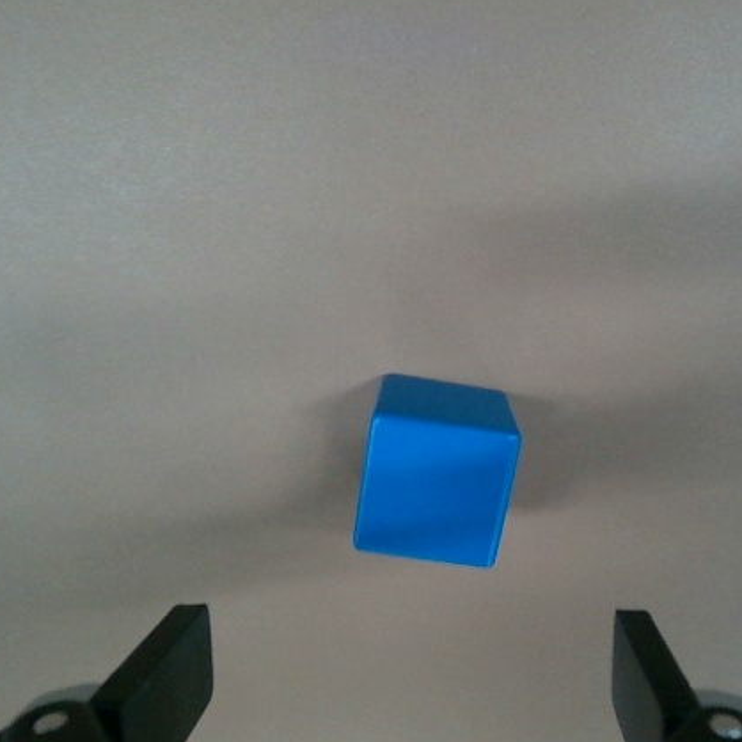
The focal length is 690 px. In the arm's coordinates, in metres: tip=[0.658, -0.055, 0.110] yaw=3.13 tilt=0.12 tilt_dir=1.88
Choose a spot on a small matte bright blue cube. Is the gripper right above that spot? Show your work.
Small matte bright blue cube: at (442, 455)
Spot straight below the gripper: (421, 509)
Gap right in the image ~ 0.008 m
Gap up in the image ~ 0.019 m
Image right, in the arm's axes = (cos(yaw), sin(yaw)) = (cos(3.13), sin(3.13)) = (-1.000, 0.012)
Image up, in the arm's axes = (-sin(yaw), cos(yaw)) = (-0.012, -1.000)
Move = gap right * image right + gap up * image up = 0.008 * (-1.000, 0.012) + 0.019 * (-0.012, -1.000) = (-0.008, -0.019) m
New position = tip + move = (0.658, -0.055) + (-0.008, -0.019) = (0.650, -0.074) m
Length of the move = sqrt((-0.008)**2 + (-0.019)**2) = 0.021 m
Lined up (within 0.02 m)? 0.021 >= 0.02, so no
